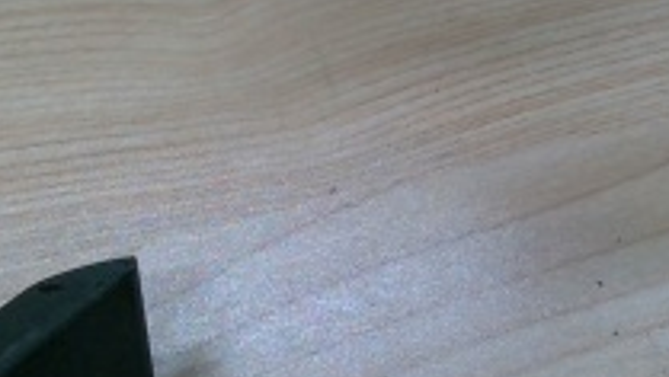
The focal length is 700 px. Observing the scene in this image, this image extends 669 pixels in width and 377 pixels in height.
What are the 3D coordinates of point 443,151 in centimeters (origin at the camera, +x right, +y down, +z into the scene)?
(1.8, -0.6, 11.6)

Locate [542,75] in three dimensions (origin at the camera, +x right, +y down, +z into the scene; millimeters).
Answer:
(37, -20, 122)

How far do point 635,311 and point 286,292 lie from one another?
0.052 m

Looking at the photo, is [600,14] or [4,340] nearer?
[4,340]

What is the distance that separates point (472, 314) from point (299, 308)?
26 mm

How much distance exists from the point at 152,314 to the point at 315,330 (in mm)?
25

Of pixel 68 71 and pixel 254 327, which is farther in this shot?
pixel 68 71

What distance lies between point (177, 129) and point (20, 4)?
0.045m

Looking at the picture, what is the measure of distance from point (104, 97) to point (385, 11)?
5.3 cm

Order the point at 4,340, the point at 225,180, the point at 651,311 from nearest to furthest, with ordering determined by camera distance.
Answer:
the point at 4,340 → the point at 651,311 → the point at 225,180

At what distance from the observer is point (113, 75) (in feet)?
0.430

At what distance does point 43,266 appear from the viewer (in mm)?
112

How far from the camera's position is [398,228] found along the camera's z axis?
0.358 feet

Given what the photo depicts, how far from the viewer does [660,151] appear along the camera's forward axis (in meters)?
0.111

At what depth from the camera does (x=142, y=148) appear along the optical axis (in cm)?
12.2

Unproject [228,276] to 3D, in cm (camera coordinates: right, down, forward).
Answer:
(-1.6, 1.4, 10.8)

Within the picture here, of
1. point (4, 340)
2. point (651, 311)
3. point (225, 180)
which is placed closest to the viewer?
point (4, 340)

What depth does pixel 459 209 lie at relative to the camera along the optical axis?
0.110 metres

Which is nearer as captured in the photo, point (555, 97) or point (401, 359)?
point (401, 359)

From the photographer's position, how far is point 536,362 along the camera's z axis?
95mm

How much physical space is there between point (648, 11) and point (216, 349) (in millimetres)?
98

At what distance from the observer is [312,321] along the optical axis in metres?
0.103

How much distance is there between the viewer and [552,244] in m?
0.105
